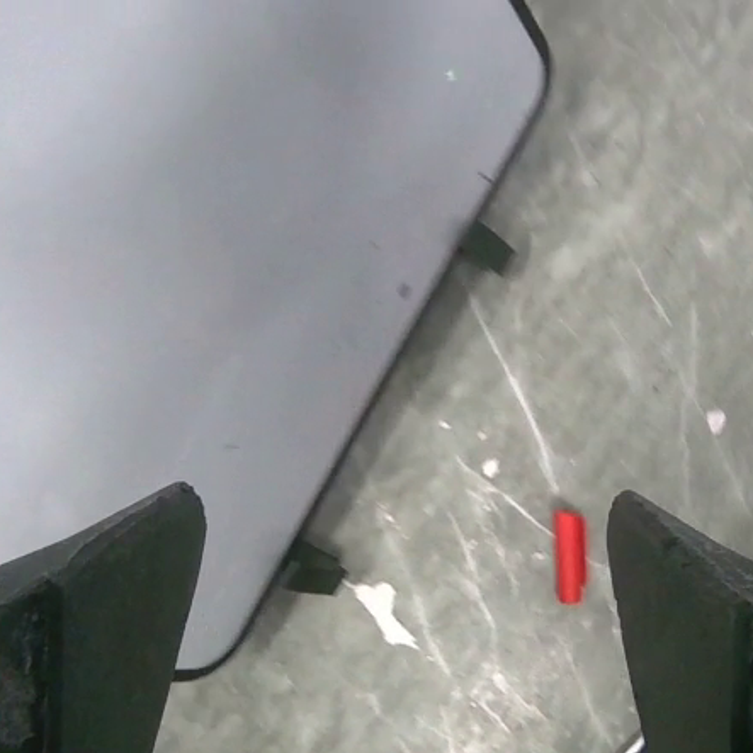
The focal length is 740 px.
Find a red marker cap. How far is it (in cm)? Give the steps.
Pixel: (570, 554)
Opposite edges: (570, 510), (570, 604)
Apparent span = 604 - 510 = 94 px
Actual span ≈ 4.2 cm
Depth = focal length · actual span / apparent span = 740 · 4.2 / 94 = 33.1 cm
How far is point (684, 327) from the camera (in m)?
0.339
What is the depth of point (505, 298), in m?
0.339
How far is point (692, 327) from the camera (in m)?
0.339
